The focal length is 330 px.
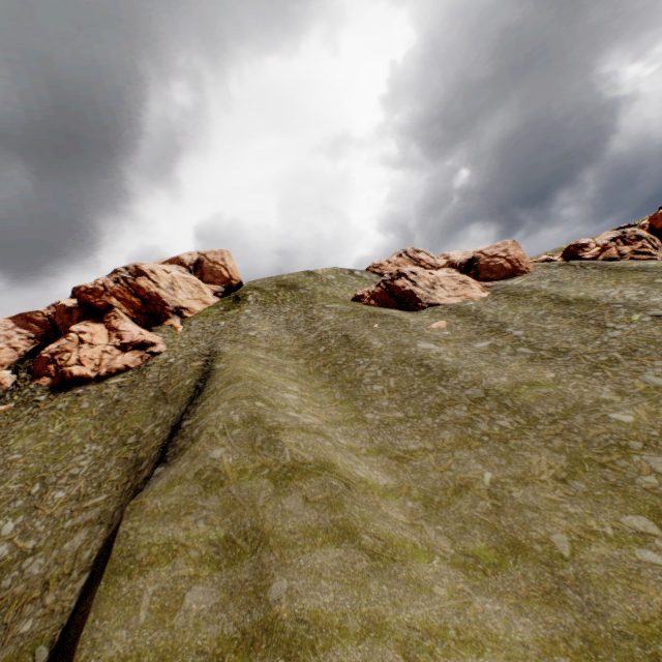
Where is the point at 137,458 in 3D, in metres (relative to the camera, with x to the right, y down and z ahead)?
(-14.64, 9.64, 24.98)

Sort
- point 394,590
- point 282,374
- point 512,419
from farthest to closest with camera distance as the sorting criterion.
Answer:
point 282,374, point 512,419, point 394,590

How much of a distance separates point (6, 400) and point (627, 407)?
57799mm

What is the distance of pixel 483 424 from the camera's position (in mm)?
20500

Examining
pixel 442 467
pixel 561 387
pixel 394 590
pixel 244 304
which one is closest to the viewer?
pixel 394 590

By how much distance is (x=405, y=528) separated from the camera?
46.3ft

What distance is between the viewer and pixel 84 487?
24.4 meters

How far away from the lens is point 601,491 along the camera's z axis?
49.8ft

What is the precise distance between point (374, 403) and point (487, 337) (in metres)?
14.5

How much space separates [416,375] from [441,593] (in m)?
16.4

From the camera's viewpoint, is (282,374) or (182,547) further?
(282,374)

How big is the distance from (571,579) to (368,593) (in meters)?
7.53

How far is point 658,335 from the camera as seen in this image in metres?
24.1

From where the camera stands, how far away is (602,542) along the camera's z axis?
13062mm

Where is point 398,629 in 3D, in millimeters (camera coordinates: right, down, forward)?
(2036, 8966, 9945)

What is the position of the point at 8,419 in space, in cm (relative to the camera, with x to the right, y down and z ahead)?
(-3395, 932, 3488)

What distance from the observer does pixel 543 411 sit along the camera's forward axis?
66.8 ft

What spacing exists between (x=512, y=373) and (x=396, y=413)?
9.48 meters

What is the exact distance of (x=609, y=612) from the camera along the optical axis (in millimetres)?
10922

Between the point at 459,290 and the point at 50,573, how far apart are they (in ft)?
151

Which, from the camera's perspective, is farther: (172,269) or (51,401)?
(172,269)

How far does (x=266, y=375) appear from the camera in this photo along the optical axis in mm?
27219
